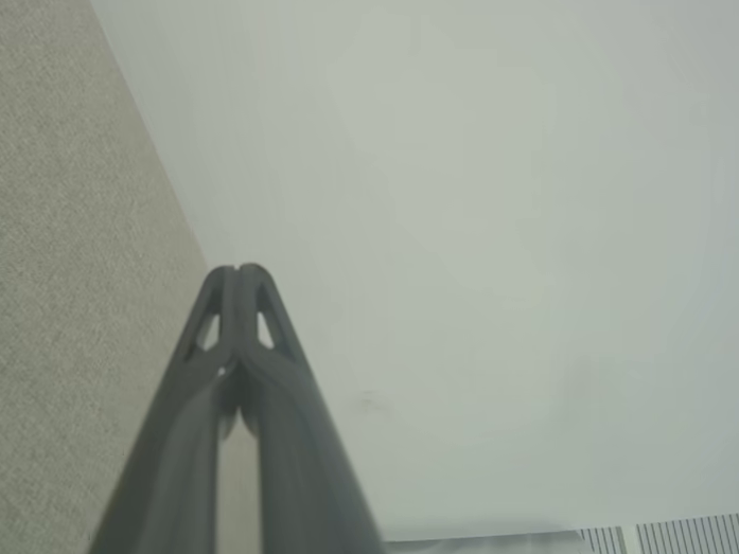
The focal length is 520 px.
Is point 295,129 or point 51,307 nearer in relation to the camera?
point 51,307

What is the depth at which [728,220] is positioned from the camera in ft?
2.56

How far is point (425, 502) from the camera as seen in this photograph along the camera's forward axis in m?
1.15

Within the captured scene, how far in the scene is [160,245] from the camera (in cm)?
33.5

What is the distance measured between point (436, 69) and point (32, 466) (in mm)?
559

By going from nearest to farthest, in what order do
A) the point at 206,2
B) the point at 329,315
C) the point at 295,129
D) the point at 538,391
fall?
the point at 206,2
the point at 295,129
the point at 329,315
the point at 538,391

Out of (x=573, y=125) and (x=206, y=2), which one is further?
(x=573, y=125)

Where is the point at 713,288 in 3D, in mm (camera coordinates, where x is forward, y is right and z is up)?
(854, 487, -14)

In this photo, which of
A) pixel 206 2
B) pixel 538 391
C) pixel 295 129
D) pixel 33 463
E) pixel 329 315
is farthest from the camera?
pixel 538 391

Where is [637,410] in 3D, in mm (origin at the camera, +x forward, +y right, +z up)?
(981, 438, -220)

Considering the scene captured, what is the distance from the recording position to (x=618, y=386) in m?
0.96

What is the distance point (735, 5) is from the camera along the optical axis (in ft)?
1.98

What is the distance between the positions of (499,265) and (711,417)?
1.663ft

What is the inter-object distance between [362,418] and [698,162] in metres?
0.63

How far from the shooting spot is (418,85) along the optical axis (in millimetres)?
610

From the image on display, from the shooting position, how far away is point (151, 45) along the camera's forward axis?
0.54 meters

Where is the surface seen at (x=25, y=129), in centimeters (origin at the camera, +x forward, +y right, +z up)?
(20.8, -15.5, 6.7)

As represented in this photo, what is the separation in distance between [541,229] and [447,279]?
13.9 centimetres

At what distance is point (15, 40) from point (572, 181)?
65.4cm

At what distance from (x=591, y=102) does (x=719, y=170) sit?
0.21 m

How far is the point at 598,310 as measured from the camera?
0.86 metres

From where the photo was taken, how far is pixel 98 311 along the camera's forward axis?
9.68 inches
